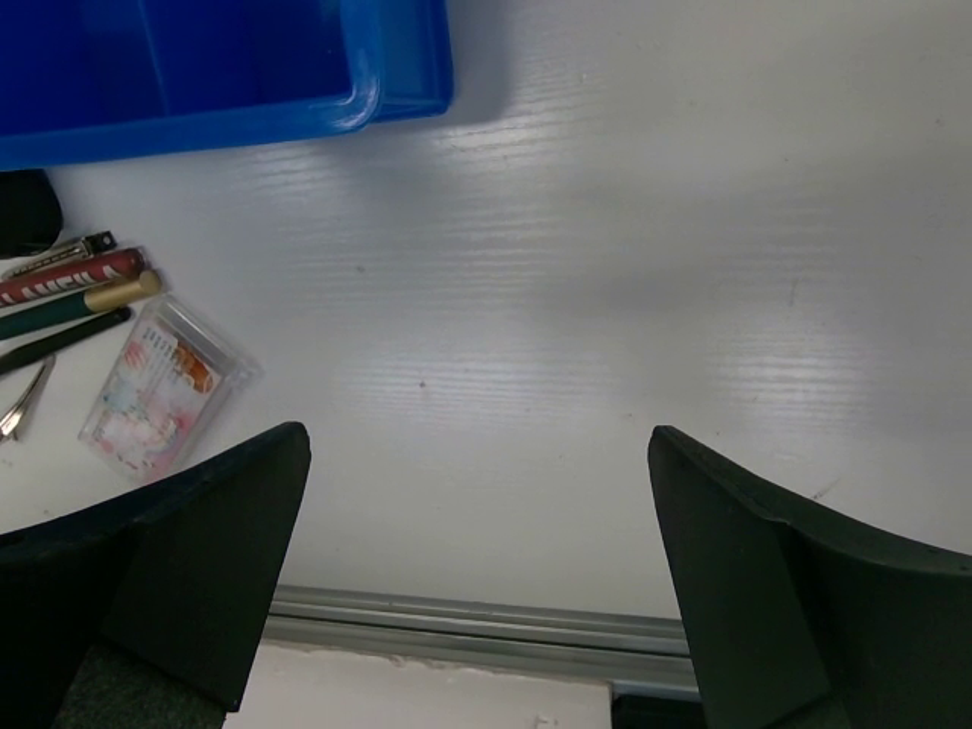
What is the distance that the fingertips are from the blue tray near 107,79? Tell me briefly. The straight-line distance between the gripper tips and the blue tray near 107,79 is 0.257 m.
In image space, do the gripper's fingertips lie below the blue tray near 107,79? Yes.
